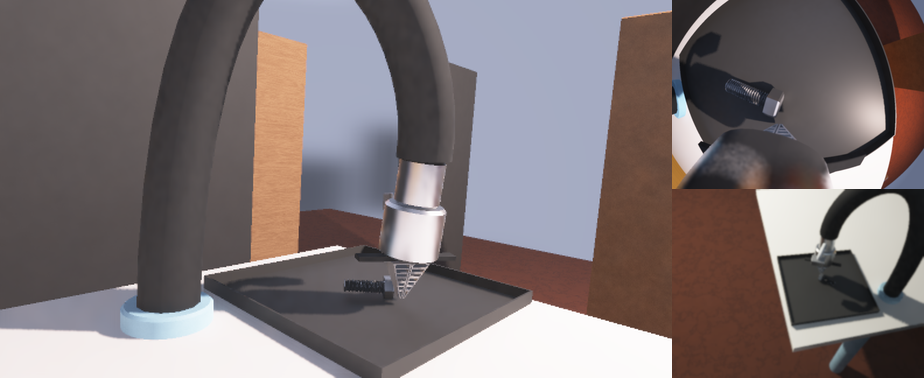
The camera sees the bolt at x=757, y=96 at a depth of 9 centimeters.
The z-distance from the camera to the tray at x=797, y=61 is 10 centimeters.
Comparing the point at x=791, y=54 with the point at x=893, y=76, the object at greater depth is the point at x=893, y=76.
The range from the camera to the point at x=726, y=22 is 9 centimeters.
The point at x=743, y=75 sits 10 centimeters from the camera.
